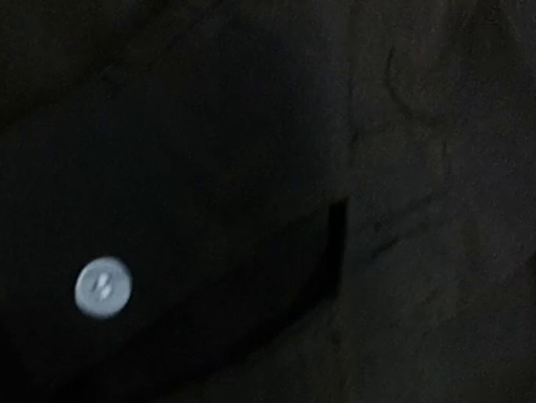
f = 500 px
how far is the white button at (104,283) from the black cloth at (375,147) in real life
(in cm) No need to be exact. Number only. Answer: 9
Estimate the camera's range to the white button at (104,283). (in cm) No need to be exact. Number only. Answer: 12
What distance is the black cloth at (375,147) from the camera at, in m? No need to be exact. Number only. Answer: 0.15
